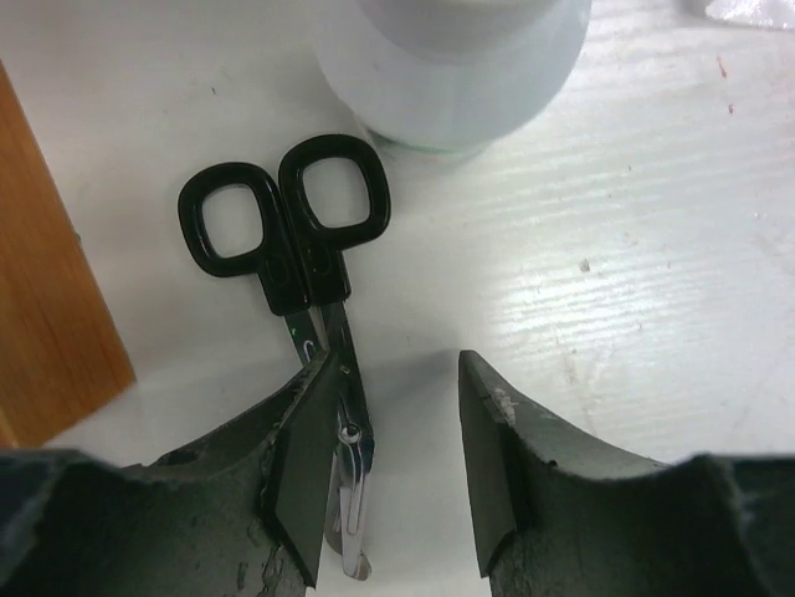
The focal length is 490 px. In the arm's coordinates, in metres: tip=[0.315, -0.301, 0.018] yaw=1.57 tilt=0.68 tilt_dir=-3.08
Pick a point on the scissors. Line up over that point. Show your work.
Scissors: pixel (296, 261)
Where the gripper would land: (398, 355)
Offset right in the image ≈ -0.030 m
Offset up in the image ≈ 0.031 m
Image right, in the arm's axes = (cos(yaw), sin(yaw)) = (cos(1.57), sin(1.57)) = (0.001, 1.000)
Image up, in the arm's axes = (-sin(yaw), cos(yaw)) = (-1.000, 0.001)
Move = offset right × image right + offset up × image up = -0.030 × (0.001, 1.000) + 0.031 × (-1.000, 0.001) = (-0.031, -0.030) m
Target = tip + move = (0.315, -0.301) + (-0.031, -0.030) = (0.284, -0.331) m
Length of the move = √((-0.031)² + (-0.030)²) = 0.043 m
Lined up to begin with (within 0.02 m)? 0.043 ≥ 0.02, so no
